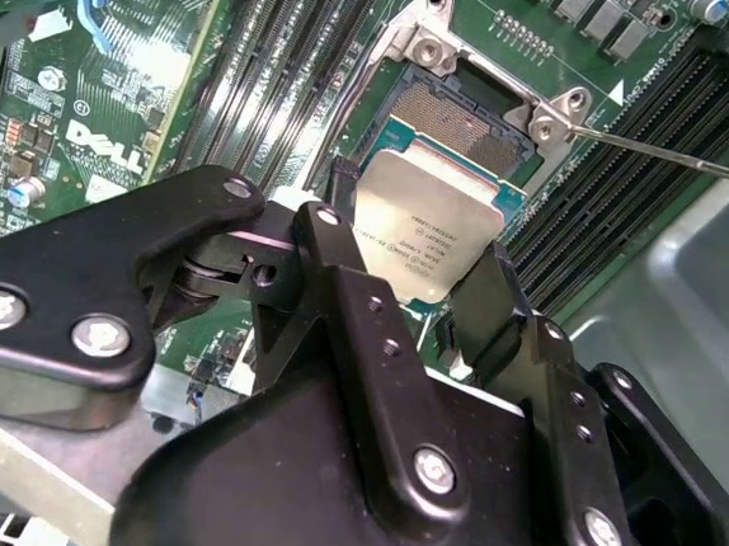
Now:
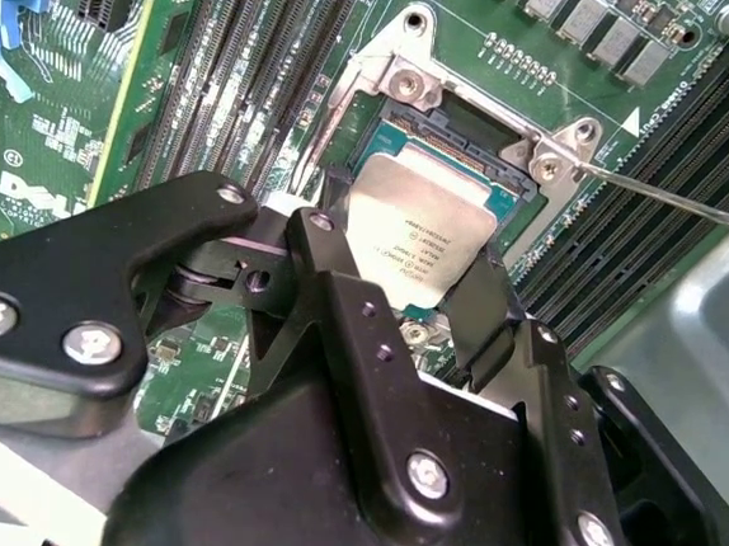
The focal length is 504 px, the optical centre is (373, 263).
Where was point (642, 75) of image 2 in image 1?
[625, 50]
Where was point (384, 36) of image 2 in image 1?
[410, 9]
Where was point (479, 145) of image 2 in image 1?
[486, 108]
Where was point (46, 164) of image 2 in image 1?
[109, 114]
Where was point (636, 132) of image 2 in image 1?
[621, 102]
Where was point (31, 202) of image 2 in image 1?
[92, 148]
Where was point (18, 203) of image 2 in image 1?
[81, 149]
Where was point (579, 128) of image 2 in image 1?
[572, 97]
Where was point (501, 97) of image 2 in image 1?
[506, 66]
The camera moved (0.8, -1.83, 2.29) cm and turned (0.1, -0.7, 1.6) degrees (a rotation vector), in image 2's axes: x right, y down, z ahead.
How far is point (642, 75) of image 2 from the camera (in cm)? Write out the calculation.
In image 1: (625, 50)
Lens distortion: small
Corrected for the turn = (625, 50) rotated by (-0.1, 0.7, -1.6) degrees = (626, 43)
Parallax in y = 43 - 75 = -32 px
Pixels from centre = 43 - 263 = -220 px
Depth = (focal length * move down - pixels from centre * move ahead) / parallax = (504 * (-1.83) - (-220) * 2.29) / (-32) = (-922.32 - (-503.8)) / (-32) = -418.52 / (-32) = 13.1 cm
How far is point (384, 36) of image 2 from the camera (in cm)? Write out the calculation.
In image 1: (410, 9)
Lens distortion: small
Corrected for the turn = (410, 9) rotated by (-0.1, 0.7, -1.6) degrees = (409, 9)
Parallax in y = 9 - 36 = -27 px
Pixels from centre = 9 - 263 = -254 px
Depth = (focal length * move down - pixels from centre * move ahead) / parallax = (504 * (-1.83) - (-254) * 2.29) / (-27) = (-922.32 - (-581.66)) / (-27) = -340.66 / (-27) = 12.6 cm
